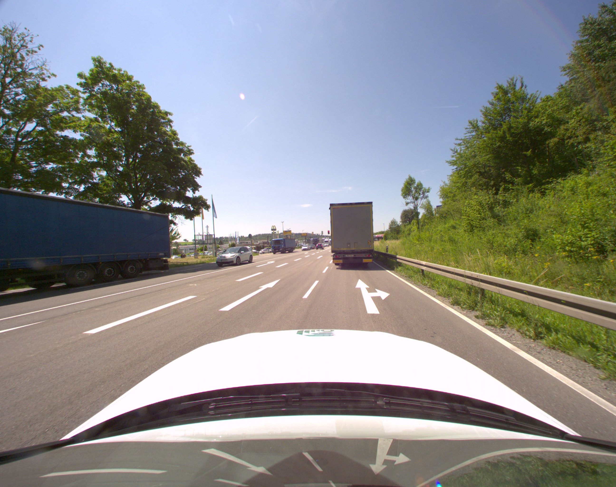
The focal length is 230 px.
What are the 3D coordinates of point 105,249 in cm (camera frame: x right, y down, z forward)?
(-1080, 39, 1205)

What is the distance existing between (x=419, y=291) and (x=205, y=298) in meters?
6.52

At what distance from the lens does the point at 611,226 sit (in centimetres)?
686

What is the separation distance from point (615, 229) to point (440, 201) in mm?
51008

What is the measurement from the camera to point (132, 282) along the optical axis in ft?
37.2

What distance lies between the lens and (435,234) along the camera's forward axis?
82.4 ft

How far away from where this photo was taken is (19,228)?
8888 mm

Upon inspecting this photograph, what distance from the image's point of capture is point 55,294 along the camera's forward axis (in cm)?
888

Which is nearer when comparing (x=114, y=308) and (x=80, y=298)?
(x=114, y=308)

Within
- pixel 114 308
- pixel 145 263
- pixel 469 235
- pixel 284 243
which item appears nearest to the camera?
pixel 114 308

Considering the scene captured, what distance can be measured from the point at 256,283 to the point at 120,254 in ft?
30.4

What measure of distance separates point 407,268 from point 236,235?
7386cm

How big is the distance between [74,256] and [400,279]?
48.3 ft

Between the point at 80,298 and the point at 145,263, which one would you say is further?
the point at 145,263

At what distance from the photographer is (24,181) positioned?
663 inches

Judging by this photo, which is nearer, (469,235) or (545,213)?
(545,213)

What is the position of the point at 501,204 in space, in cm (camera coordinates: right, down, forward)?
(1335, -265, 1628)

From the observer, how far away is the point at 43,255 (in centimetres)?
953

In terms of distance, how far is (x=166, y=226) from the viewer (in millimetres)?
16361

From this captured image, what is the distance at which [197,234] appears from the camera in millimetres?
42137

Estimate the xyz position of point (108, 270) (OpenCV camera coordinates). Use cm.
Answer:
(-1069, 148, 1208)

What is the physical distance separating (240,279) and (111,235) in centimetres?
783

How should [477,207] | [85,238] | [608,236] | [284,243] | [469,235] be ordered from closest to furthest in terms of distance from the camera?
[608,236] → [85,238] → [469,235] → [477,207] → [284,243]
